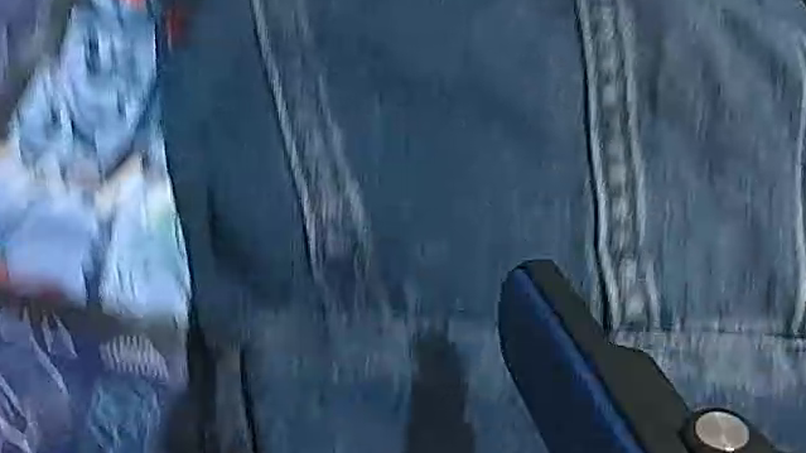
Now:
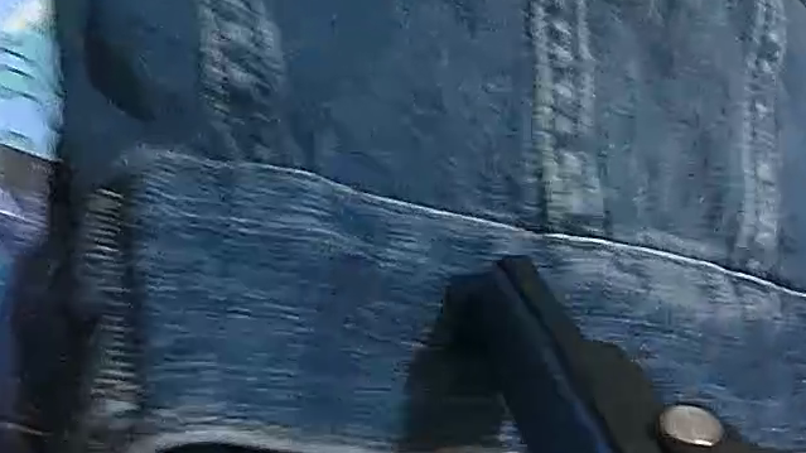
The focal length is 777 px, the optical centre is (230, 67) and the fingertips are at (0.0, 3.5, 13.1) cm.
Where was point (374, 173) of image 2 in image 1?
[454, 309]
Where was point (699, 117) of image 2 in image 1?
[749, 207]
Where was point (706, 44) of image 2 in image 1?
[751, 139]
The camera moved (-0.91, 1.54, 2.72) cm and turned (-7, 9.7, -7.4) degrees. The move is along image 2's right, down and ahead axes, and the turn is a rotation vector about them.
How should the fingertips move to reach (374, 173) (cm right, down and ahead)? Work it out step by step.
In image 1: (454, 309)
Lens distortion: too large to triangulate
Estimated depth ≈ 12.0 cm
Right of the camera = (x - centre x) * depth / focal length = (374 - 230) * 12.0 / 777 = 2.2 cm
Down from the camera = (y - centre y) * depth / focal length = (173 - 67) * 12.0 / 777 = 1.6 cm
Offset = (right, down, depth) - fingertips = (2.2, 1.6, 12.0) - (0.0, 3.5, 13.1) = (2.2, -1.9, -1.1) cm
Would closing now pinch that exact spot? no
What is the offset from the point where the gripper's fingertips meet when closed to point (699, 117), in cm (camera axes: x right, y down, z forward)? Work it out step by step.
In image 1: (749, 207)
Lens distortion: too large to triangulate
Estimated depth ≈ 14.0 cm
Right of the camera ≈ 9.7 cm
Down from the camera ≈ 1.0 cm
Offset = (right, down, depth) - fingertips = (9.7, 1.0, 14.0) - (0.0, 3.5, 13.1) = (9.7, -2.5, 0.9) cm
Would closing now pinch that exact spot? no
